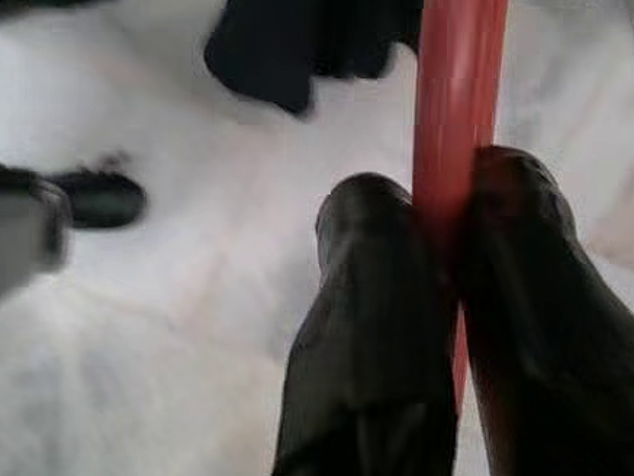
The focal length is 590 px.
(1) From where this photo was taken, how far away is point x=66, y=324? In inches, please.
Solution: 27.8 in.
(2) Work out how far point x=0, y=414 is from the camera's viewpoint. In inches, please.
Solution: 28.2 in.
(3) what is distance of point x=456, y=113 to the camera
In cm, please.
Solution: 8.0 cm.
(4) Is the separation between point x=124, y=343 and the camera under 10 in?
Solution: No.
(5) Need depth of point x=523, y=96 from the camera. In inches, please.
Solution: 29.9 in.
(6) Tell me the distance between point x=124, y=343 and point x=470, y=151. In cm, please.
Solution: 70.9 cm.
